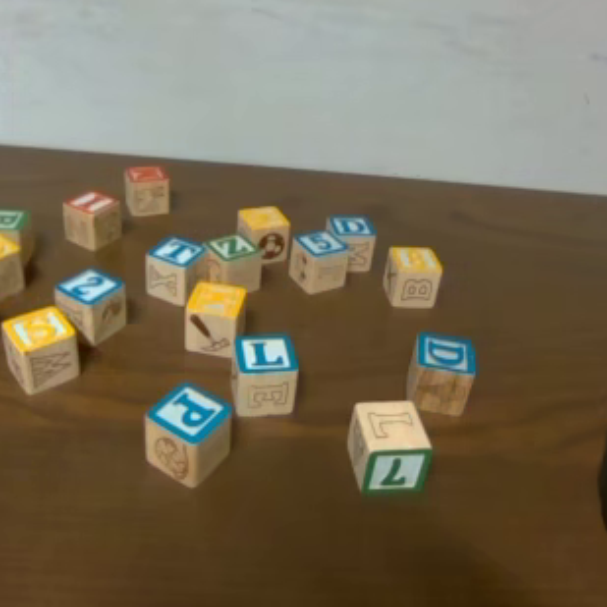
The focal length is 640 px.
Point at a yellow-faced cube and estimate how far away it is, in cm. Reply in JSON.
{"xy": [40, 336], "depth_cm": 33.0}
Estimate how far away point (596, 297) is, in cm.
46.7
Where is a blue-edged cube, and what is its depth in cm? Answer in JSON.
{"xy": [89, 291], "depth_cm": 36.4}
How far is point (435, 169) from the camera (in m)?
0.622
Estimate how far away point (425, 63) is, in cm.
56.7
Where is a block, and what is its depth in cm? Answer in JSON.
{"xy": [189, 417], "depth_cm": 28.6}
